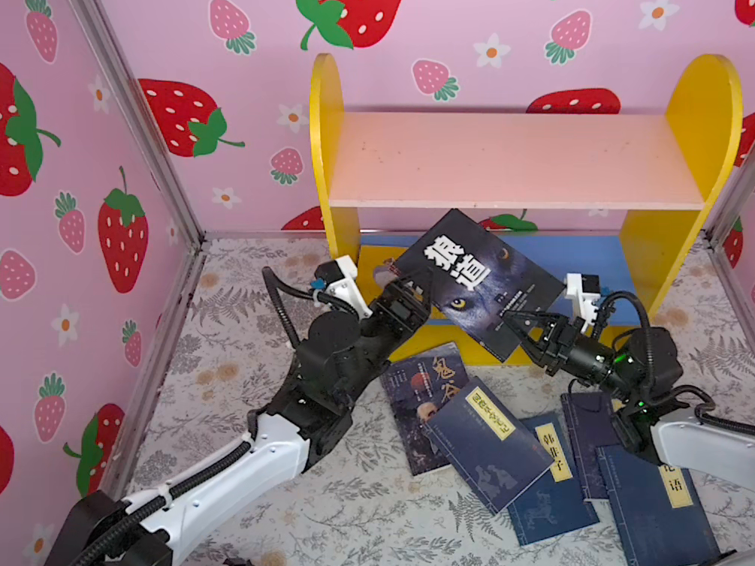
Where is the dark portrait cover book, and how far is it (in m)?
(416, 387), 0.978 m
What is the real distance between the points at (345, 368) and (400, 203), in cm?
23.4
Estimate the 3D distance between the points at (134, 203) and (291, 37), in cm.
44.4
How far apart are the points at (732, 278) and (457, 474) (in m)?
0.79
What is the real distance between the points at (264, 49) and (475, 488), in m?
0.82
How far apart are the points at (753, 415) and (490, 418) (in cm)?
47.0
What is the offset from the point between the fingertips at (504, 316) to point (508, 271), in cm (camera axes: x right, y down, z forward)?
1.0, -6.5, 2.7
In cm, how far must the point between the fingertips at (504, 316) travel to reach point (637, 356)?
19.4
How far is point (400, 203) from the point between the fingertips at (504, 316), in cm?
21.7
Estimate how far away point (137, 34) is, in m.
0.94
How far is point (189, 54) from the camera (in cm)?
95.6
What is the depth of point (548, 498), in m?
0.86
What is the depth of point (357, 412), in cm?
96.4
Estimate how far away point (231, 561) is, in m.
0.67
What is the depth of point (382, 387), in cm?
98.9
